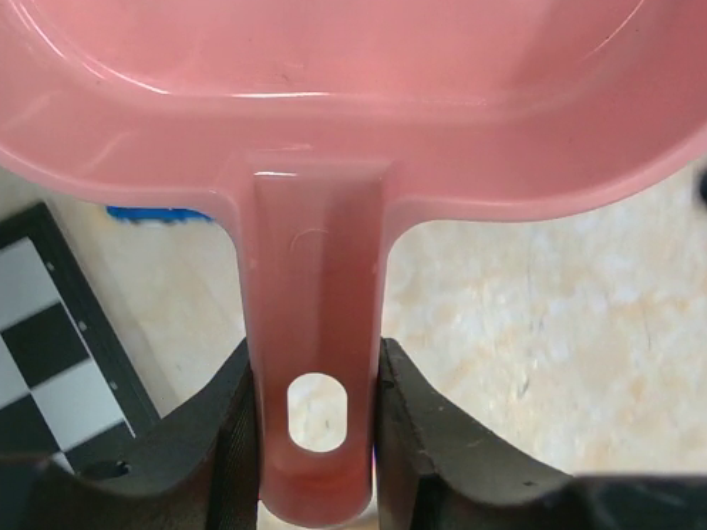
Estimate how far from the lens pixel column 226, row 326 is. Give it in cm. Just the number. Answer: 35
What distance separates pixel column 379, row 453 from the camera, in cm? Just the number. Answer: 11
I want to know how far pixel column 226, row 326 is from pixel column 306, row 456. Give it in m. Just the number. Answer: 0.23
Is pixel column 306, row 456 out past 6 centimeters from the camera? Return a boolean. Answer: true
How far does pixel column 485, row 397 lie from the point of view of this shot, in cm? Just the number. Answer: 37
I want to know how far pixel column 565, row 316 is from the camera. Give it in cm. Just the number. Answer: 38
